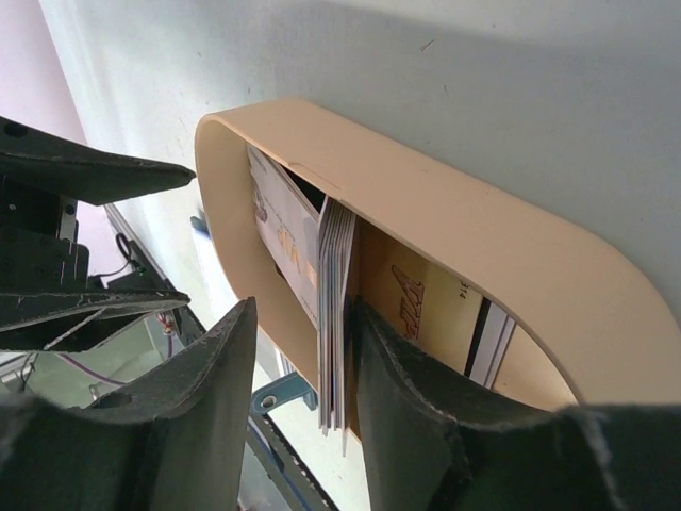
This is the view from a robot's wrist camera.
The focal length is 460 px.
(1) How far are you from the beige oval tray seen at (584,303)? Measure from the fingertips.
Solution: about 82 mm
